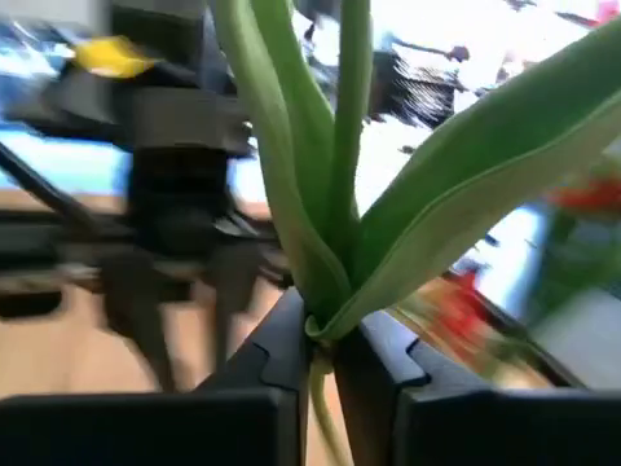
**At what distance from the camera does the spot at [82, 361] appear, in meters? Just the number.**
0.372

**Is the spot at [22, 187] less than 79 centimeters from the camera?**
yes

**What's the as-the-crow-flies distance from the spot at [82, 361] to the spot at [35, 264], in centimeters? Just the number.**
22.9

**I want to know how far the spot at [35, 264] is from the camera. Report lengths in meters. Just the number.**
0.186

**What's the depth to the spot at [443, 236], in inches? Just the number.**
3.3

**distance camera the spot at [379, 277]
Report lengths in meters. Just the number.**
0.083

